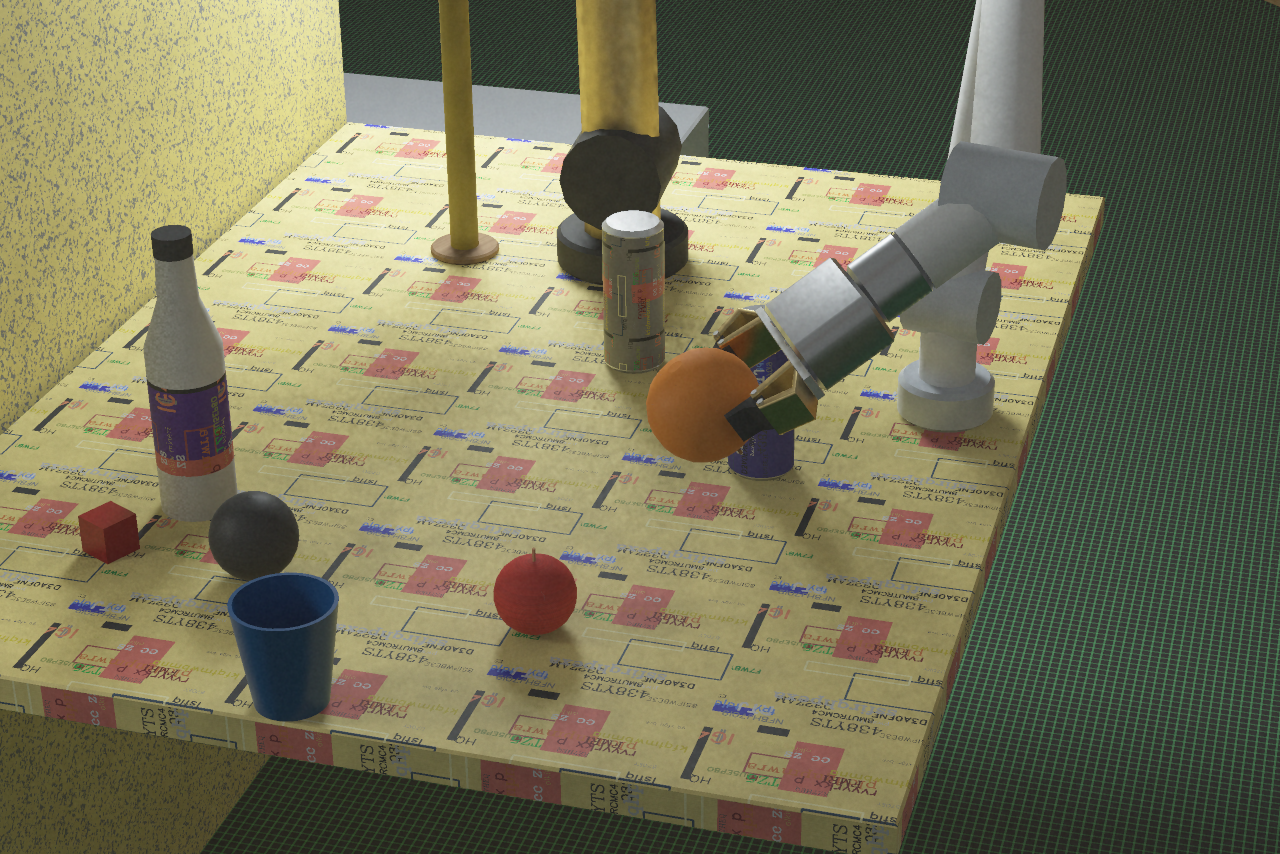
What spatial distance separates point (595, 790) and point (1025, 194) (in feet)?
1.56

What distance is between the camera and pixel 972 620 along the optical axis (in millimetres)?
1821

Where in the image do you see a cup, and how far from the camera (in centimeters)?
(286, 642), 163.3 centimeters

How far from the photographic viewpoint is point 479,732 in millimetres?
1660

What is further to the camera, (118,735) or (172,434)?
(118,735)

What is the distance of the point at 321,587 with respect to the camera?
5.522 feet

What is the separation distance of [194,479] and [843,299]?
0.59m

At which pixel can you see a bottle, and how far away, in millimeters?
(187, 387), 1861 millimeters

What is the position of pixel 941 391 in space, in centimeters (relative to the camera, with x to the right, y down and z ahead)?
(24.8, -2.9, 202.3)

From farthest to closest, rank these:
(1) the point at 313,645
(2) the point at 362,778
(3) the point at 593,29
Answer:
(2) the point at 362,778, (3) the point at 593,29, (1) the point at 313,645

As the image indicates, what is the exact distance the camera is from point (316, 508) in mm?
1932

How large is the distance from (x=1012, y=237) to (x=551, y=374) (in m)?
0.65

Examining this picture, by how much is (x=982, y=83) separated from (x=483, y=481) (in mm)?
526

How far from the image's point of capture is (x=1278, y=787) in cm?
264.4

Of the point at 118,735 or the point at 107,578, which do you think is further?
the point at 118,735

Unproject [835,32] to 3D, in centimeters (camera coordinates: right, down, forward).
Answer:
(38.6, -77.8, 486.1)

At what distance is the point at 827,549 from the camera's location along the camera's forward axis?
6.130 ft

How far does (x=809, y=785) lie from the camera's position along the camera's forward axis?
1.60m

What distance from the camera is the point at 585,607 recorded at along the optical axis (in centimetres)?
179.9
